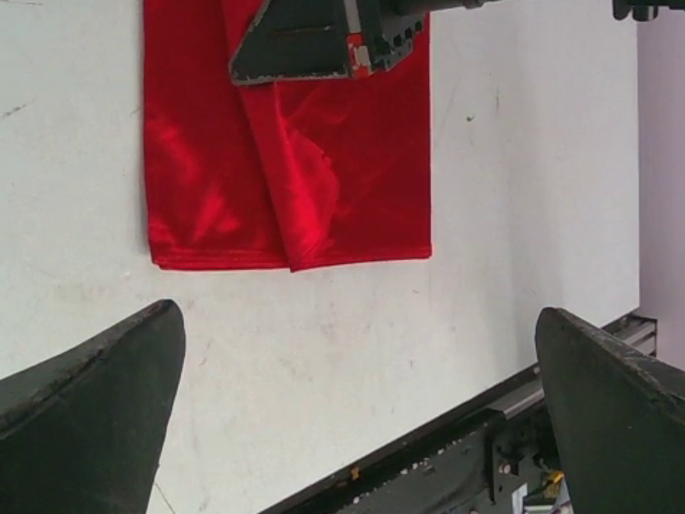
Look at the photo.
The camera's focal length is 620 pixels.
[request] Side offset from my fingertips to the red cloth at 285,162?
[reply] left: 4.8 cm
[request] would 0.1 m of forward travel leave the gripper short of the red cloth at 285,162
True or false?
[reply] true
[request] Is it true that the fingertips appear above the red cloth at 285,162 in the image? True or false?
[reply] false
